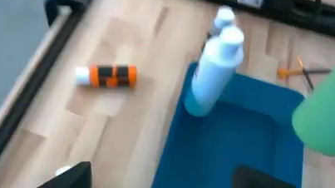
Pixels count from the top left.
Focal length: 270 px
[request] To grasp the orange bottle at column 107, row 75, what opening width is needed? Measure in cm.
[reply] I'd say 3.6cm.
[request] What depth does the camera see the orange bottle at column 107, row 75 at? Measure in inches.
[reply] 17.2in, roughly.
